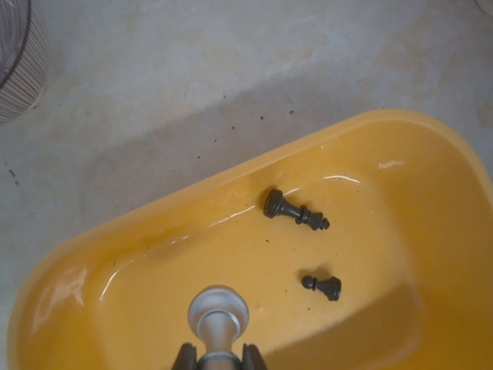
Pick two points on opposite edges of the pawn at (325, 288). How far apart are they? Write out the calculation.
True span ≈ 2.3 cm
Edge pixels: (304, 287), (340, 289)
Span in pixels = √((340 − 304)² + (289 − 287)²) = 36 px
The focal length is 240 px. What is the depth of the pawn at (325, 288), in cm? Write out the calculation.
Depth = focal length × true span ÷ span in pixels = 240 × 2.3 ÷ 36 = 15.3 cm
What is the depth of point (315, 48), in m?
0.18
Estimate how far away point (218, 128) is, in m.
0.18
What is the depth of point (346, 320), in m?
0.17
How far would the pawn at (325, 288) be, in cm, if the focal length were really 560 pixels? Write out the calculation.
Depth = focal length × true span ÷ span in pixels = 560 × 2.3 ÷ 36 = 35.8 cm
